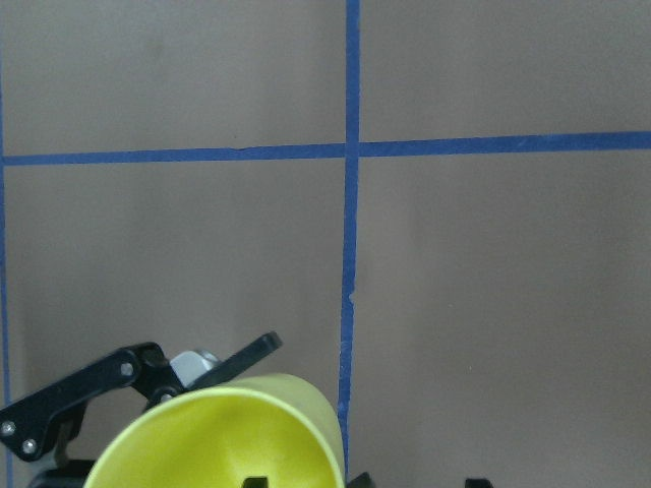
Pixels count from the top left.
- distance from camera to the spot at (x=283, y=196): 355 millimeters.
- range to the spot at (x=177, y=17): 386 millimeters.
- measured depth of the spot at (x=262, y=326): 369 millimeters.
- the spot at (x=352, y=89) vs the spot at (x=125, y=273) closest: The spot at (x=352, y=89).
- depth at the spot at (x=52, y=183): 462 millimeters.
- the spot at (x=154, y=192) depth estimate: 408 millimeters.
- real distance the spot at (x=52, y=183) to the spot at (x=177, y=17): 209 millimeters.
